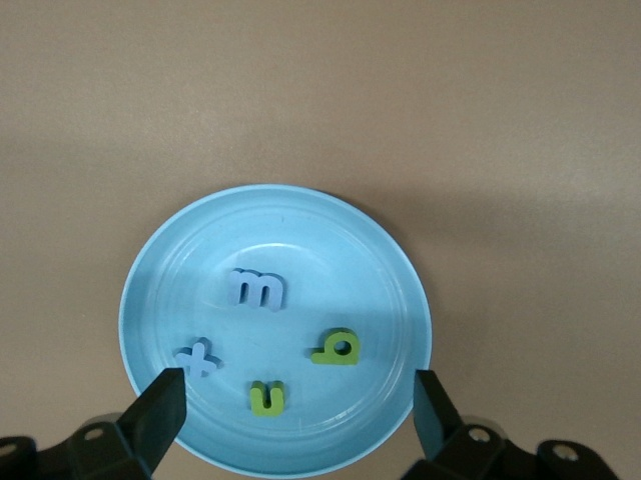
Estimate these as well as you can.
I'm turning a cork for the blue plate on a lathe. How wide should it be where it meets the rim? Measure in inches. 7.5 inches
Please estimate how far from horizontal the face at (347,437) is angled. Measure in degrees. 42 deg
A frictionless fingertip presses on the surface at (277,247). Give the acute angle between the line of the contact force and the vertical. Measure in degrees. 2 deg
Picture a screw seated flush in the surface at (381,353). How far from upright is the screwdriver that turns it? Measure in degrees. 20 deg
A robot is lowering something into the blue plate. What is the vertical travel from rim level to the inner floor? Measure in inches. 0.9 inches
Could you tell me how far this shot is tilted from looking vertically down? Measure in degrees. 10 deg
